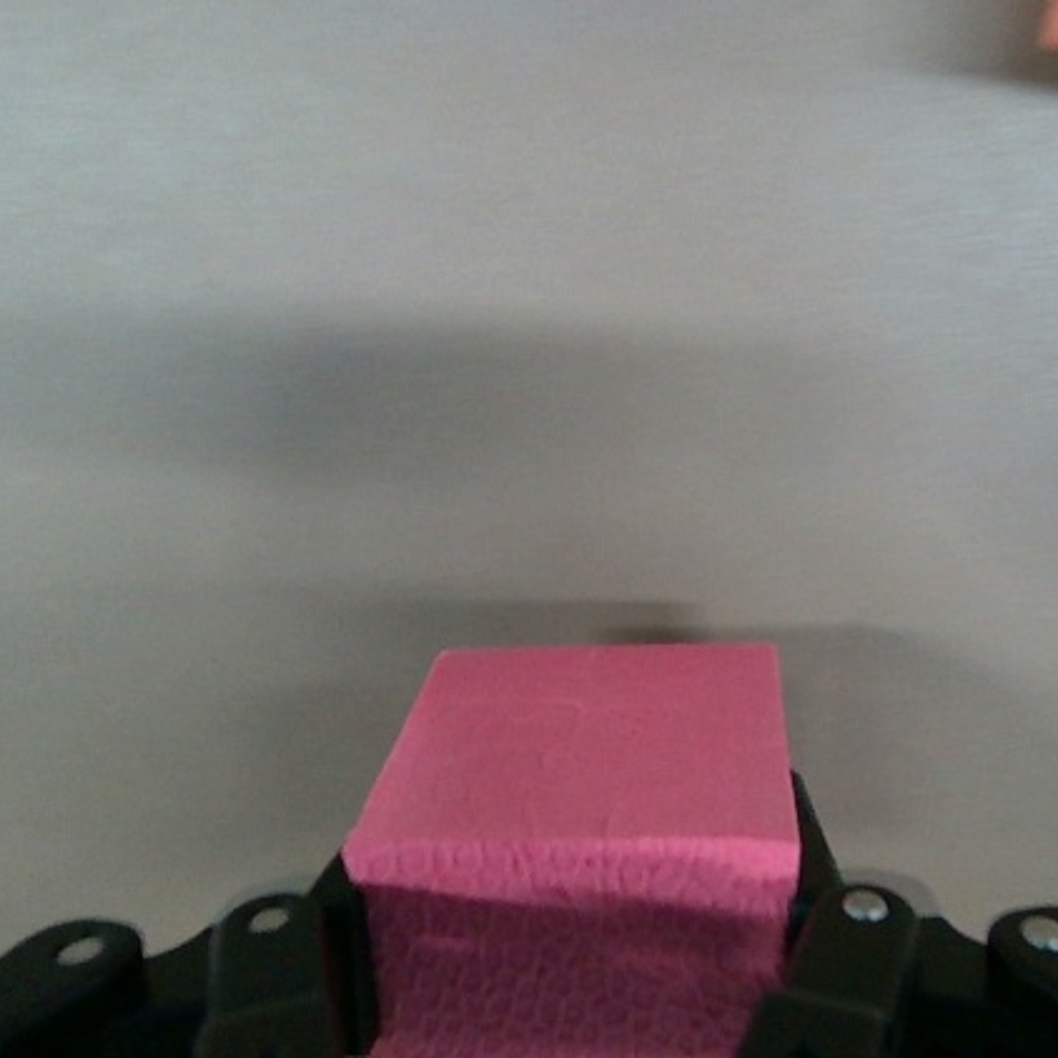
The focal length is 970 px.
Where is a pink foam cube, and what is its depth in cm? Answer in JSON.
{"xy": [572, 846], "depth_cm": 11.6}
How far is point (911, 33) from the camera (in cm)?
18.3
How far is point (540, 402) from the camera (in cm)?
20.3
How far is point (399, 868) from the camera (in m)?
0.12
